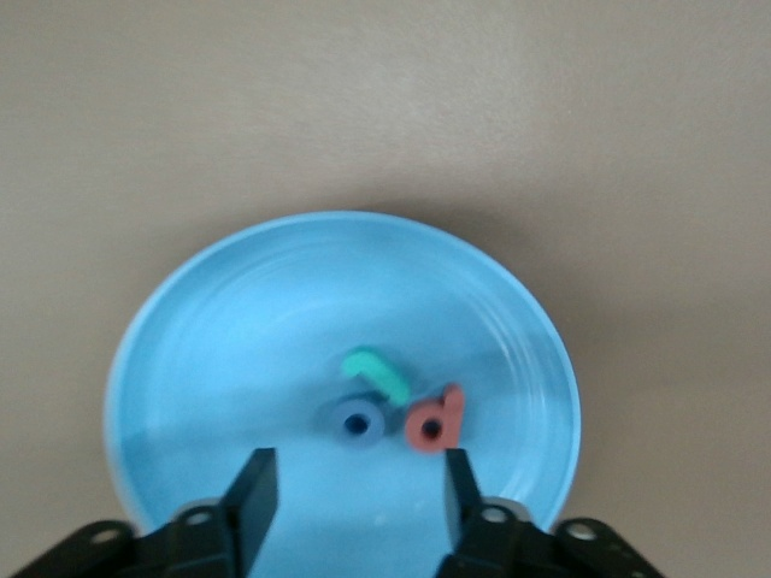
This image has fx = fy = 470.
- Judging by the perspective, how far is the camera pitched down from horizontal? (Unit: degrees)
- 77 deg
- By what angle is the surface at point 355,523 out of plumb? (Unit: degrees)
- 89 deg
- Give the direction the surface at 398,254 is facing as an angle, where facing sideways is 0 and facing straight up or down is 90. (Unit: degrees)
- 67 deg
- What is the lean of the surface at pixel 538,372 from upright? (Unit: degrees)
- 63 deg
